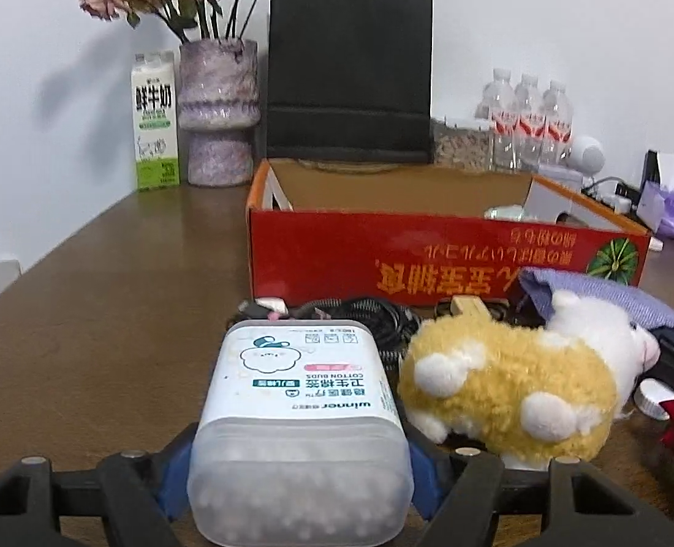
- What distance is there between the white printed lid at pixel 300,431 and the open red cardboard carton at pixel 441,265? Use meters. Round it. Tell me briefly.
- My estimate is 0.22 m.
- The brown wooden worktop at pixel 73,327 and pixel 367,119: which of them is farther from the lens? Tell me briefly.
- Pixel 367,119 sits farther back.
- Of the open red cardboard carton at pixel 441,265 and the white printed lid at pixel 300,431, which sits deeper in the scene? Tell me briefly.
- That would be the open red cardboard carton.
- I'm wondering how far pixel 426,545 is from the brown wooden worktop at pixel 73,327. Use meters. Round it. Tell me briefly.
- My estimate is 0.30 m.
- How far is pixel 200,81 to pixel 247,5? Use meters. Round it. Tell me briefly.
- ~0.19 m
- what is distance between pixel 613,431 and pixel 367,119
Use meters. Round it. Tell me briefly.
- I get 0.59 m.
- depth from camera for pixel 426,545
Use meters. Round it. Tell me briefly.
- Estimated at 0.06 m.
